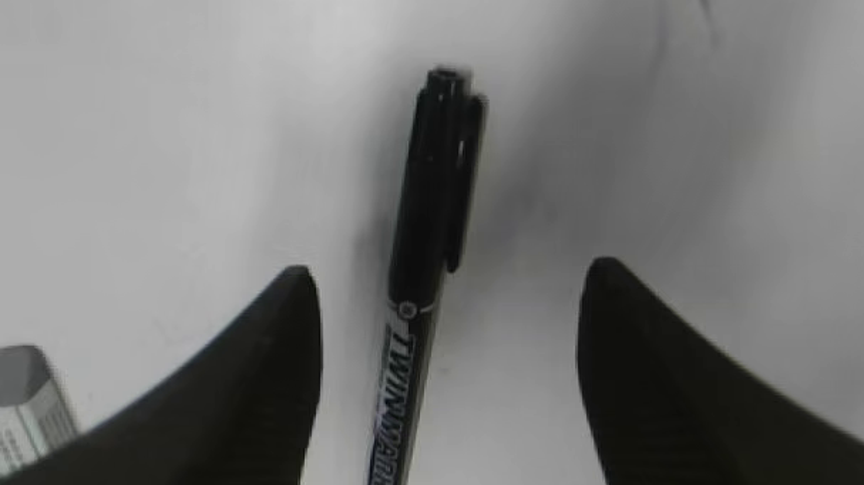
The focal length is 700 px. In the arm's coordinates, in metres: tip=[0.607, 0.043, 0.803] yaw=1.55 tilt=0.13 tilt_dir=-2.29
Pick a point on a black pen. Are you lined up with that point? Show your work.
Black pen: pixel (447, 130)
Where the gripper would land: (463, 246)
Offset right in the picture ~ -0.003 m
Offset up in the picture ~ 0.027 m
Picture right, in the arm's axes = (cos(yaw), sin(yaw)) = (cos(1.55), sin(1.55)) = (0.021, 1.000)
Picture up, in the arm's axes = (-sin(yaw), cos(yaw)) = (-1.000, 0.021)
Move = offset right * picture right + offset up * picture up = -0.003 * (0.021, 1.000) + 0.027 * (-1.000, 0.021) = (-0.027, -0.002) m
Goal = tip + move = (0.607, 0.043) + (-0.027, -0.002) = (0.580, 0.041) m
Length of the move = sqrt((-0.027)**2 + (-0.002)**2) = 0.027 m
Lined up (within 0.02 m)? 0.027 >= 0.02, so no
